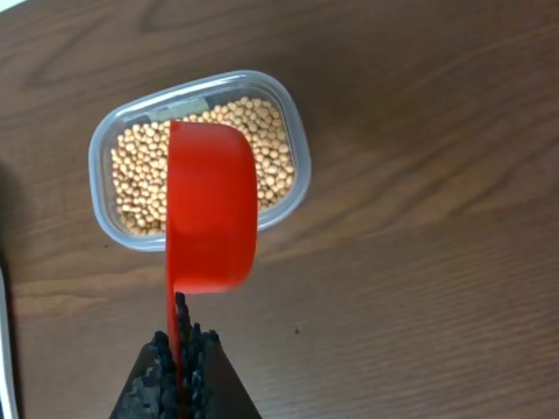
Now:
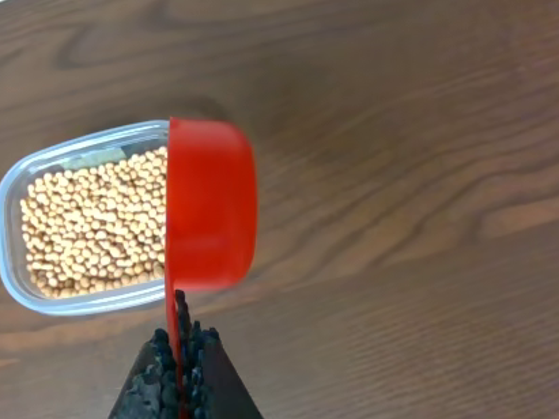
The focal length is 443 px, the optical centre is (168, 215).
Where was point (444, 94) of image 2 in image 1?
[540, 39]
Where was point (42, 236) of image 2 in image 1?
[131, 182]
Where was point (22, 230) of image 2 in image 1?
[113, 176]
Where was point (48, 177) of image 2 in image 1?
[136, 128]
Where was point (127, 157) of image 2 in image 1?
[209, 108]
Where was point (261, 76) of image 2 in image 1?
[341, 31]
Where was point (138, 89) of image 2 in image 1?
[217, 48]
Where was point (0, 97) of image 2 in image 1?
[87, 61]
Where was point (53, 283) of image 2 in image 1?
[142, 223]
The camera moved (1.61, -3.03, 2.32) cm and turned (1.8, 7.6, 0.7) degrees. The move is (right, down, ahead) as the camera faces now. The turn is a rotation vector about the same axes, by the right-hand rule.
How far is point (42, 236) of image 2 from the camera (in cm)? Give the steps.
Match in image 1: (131, 182)
Lens distortion: small
Corrected for the turn = (131, 182) rotated by (-1.8, -7.6, -0.7) degrees = (71, 196)
Parallax in y = 196 - 236 = -40 px
Pixels from centre = 196 - 215 = -19 px
Depth = (focal length * move down - pixels from centre * move ahead) / parallax = (443 * (-3.03) - (-19) * 2.32) / (-40) = (-1342.29 - (-44.08)) / (-40) = -1298.21 / (-40) = 32.5 cm
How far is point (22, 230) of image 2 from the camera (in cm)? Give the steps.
Match in image 1: (113, 176)
Lens distortion: small
Corrected for the turn = (113, 176) rotated by (-1.8, -7.6, -0.7) degrees = (52, 190)
Parallax in y = 190 - 230 = -40 px
Pixels from centre = 190 - 215 = -25 px
Depth = (focal length * move down - pixels from centre * move ahead) / parallax = (443 * (-3.03) - (-25) * 2.32) / (-40) = (-1342.29 - (-58)) / (-40) = -1284.29 / (-40) = 32.1 cm
